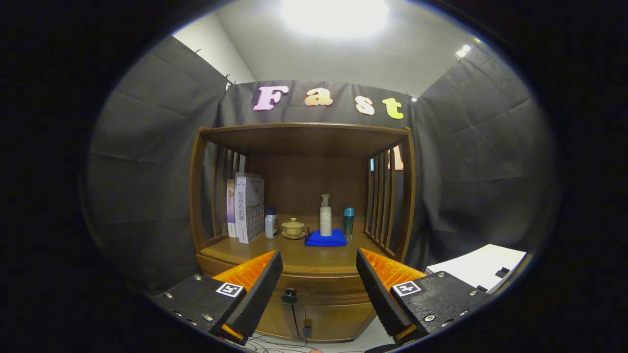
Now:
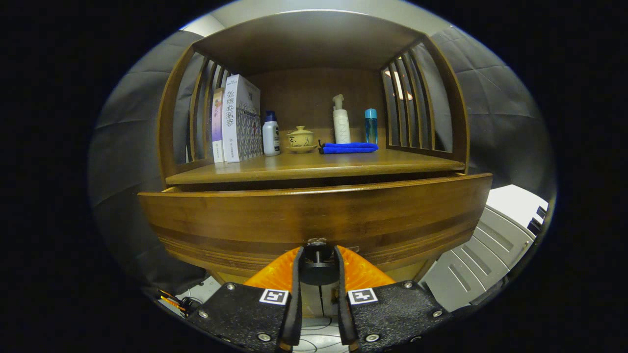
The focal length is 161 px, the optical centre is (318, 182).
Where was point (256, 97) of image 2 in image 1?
[261, 187]
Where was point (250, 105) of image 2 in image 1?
[256, 198]
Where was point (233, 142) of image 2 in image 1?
[244, 232]
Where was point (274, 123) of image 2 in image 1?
[273, 217]
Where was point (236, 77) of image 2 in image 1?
[244, 179]
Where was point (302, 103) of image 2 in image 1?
[298, 191]
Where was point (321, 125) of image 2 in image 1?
[311, 213]
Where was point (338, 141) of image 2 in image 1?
[321, 232]
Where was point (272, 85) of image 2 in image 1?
[275, 171]
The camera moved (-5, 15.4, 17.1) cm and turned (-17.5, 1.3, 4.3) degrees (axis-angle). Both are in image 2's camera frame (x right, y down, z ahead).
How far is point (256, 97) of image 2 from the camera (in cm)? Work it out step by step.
Match in image 1: (261, 187)
Lens distortion: too large to triangulate
Depth ≈ 39.4 cm
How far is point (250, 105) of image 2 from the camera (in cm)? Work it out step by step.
Match in image 1: (256, 198)
Lens distortion: too large to triangulate
Depth ≈ 35.6 cm
